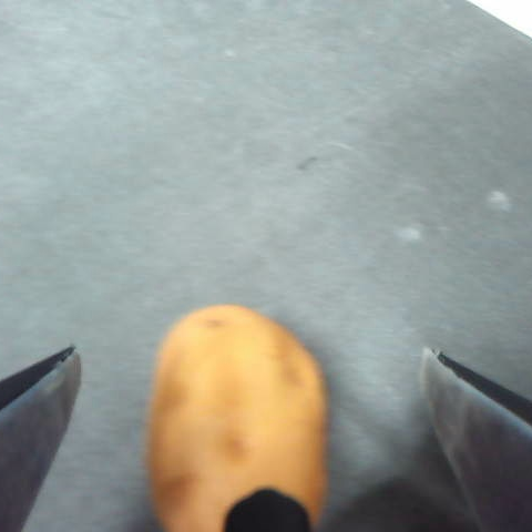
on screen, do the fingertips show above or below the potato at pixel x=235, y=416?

above

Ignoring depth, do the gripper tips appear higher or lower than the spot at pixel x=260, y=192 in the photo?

lower

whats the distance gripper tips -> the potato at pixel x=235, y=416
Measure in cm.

about 3.1 centimeters

